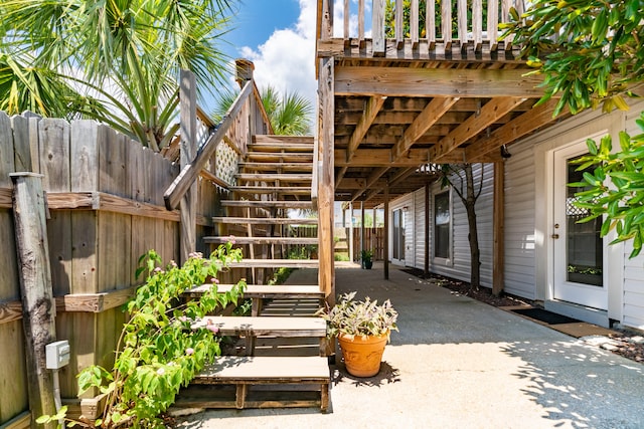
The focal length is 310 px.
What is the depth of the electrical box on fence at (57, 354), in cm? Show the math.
Edge pixels: (57, 340), (57, 369)
Real size ≈ 13.9 cm
Apparent size = 369 − 340 = 29 px
Distance from the camera = focal length × real size ÷ apparent size = 310 × 13.9 ÷ 29 = 148.6 cm
